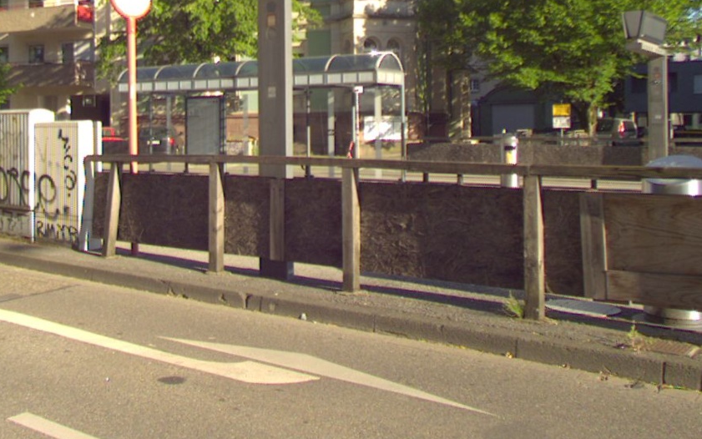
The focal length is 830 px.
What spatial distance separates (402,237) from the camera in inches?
252

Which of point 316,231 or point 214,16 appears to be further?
point 214,16

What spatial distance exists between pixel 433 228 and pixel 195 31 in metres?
24.5

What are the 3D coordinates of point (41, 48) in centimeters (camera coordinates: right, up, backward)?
(-1665, 884, -4249)

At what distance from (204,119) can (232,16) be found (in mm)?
11116

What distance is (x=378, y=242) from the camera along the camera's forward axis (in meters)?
6.49

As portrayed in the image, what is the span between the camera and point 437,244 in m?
6.19

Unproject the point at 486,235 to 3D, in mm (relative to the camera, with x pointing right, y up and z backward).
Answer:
(910, -92, -6052)

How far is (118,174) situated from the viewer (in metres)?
8.07

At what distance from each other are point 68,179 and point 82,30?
107 feet

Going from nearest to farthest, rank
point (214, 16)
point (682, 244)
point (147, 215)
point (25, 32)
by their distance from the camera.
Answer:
point (682, 244) → point (147, 215) → point (214, 16) → point (25, 32)

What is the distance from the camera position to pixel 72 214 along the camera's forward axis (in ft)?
27.6

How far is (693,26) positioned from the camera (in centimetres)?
2989

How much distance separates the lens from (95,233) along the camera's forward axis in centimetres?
838

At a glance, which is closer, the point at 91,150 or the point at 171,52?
the point at 91,150

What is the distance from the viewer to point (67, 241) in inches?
334

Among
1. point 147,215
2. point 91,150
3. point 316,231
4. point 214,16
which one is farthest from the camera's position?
point 214,16

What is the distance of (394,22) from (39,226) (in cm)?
2766

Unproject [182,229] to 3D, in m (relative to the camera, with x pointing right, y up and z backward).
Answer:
(-1.57, -0.10, -7.68)

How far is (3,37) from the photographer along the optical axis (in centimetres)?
4080

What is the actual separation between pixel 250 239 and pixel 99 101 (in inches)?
1621

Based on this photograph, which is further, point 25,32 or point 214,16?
point 25,32

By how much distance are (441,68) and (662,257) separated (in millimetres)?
28908
